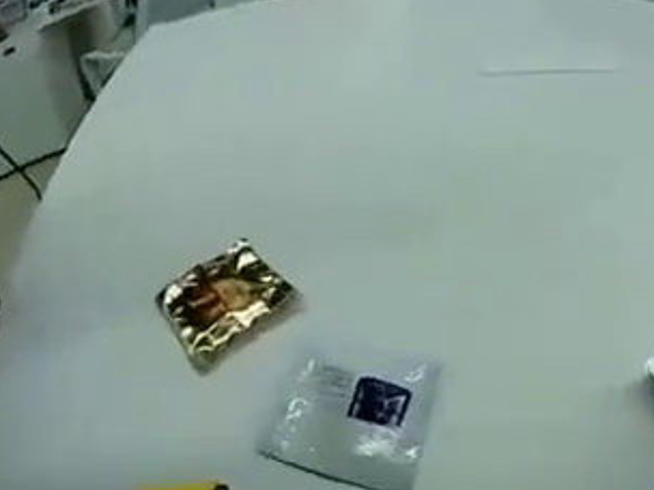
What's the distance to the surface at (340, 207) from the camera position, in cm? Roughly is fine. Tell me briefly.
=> Its depth is about 28 cm.
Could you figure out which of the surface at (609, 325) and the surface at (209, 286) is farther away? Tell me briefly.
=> The surface at (209, 286).
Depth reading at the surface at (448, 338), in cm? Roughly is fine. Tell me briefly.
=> Roughly 20 cm.
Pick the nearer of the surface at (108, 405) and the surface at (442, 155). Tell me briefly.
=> The surface at (108, 405).
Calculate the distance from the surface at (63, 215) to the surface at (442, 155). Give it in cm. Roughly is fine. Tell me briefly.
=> I get 31 cm.
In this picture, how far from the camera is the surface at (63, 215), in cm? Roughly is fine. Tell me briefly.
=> That's 33 cm.
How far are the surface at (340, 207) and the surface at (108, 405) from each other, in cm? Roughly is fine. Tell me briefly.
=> Approximately 18 cm.
